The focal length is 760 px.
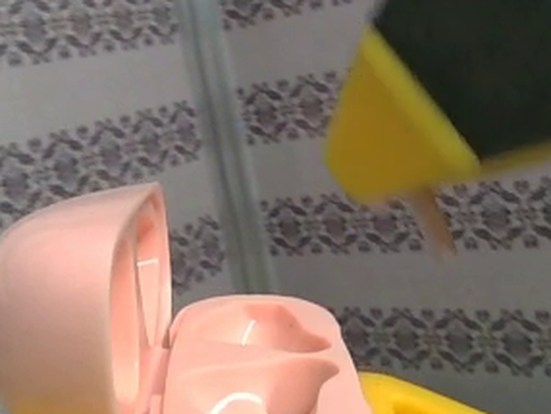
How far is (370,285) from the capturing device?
84.9cm

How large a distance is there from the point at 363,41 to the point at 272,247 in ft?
2.49

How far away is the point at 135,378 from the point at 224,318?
2.6 centimetres

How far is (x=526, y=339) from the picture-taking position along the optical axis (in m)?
0.77

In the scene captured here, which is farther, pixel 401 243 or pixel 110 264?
pixel 401 243

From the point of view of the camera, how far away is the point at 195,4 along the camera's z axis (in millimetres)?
845

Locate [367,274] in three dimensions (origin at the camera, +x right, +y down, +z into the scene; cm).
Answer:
(10.0, 7.3, 84.7)

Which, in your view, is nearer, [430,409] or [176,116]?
[430,409]

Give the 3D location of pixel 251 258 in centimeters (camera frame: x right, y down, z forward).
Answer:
(-2.9, 6.0, 90.4)

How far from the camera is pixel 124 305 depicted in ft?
0.23

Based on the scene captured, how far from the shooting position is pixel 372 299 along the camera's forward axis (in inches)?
33.57

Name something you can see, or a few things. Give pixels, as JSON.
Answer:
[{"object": "earbud stem", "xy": [436, 218]}]

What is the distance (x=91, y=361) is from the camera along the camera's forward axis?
0.208 feet

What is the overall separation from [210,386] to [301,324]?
0.069 ft

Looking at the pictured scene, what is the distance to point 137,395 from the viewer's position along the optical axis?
0.07 m

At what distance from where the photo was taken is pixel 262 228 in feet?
2.96

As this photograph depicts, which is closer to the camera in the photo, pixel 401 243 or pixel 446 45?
pixel 446 45

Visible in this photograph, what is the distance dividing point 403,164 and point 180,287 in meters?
0.69
